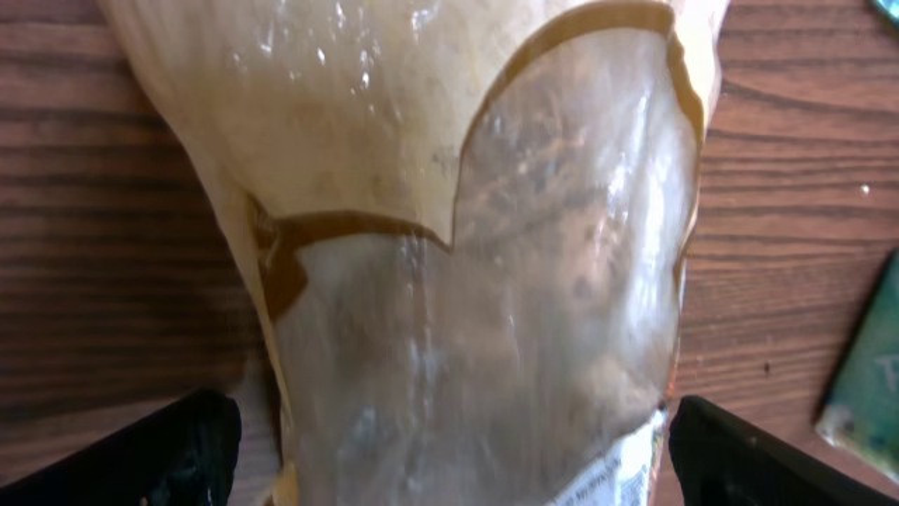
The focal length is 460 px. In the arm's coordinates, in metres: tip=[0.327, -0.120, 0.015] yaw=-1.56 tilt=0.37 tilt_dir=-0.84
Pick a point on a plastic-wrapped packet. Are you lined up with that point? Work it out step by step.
Plastic-wrapped packet: pixel (479, 231)
Where the gripper would land: (420, 364)
Offset right in the image: about 0.005 m
Offset up in the image: about 0.040 m
Image right, in the arm's axes = (cos(yaw), sin(yaw)) = (cos(-1.56), sin(-1.56)) = (0.011, -1.000)
Image up, in the arm's axes = (-sin(yaw), cos(yaw)) = (1.000, 0.011)
Move = offset right * image right + offset up * image up = 0.005 * (0.011, -1.000) + 0.040 * (1.000, 0.011) = (0.040, -0.005) m
Goal = tip + move = (0.327, -0.120) + (0.040, -0.005) = (0.367, -0.125) m
Length of the move = sqrt(0.040^2 + (-0.005)^2) = 0.040 m
Lined up (within 0.02 m)? 0.040 >= 0.02, so no
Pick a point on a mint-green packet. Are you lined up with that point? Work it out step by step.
Mint-green packet: pixel (857, 426)
Where the gripper would land: (420, 364)
Offset right in the image: about 0.152 m
Offset up in the image: about -0.037 m
Image right, in the arm's axes = (cos(yaw), sin(yaw)) = (cos(-1.56), sin(-1.56)) = (0.011, -1.000)
Image up, in the arm's axes = (-sin(yaw), cos(yaw)) = (1.000, 0.011)
Move = offset right * image right + offset up * image up = 0.152 * (0.011, -1.000) + (-0.037) * (1.000, 0.011) = (-0.035, -0.152) m
Goal = tip + move = (0.327, -0.120) + (-0.035, -0.152) = (0.292, -0.272) m
Length of the move = sqrt((-0.035)^2 + (-0.152)^2) = 0.156 m
Lined up (within 0.02 m)? 0.156 >= 0.02, so no
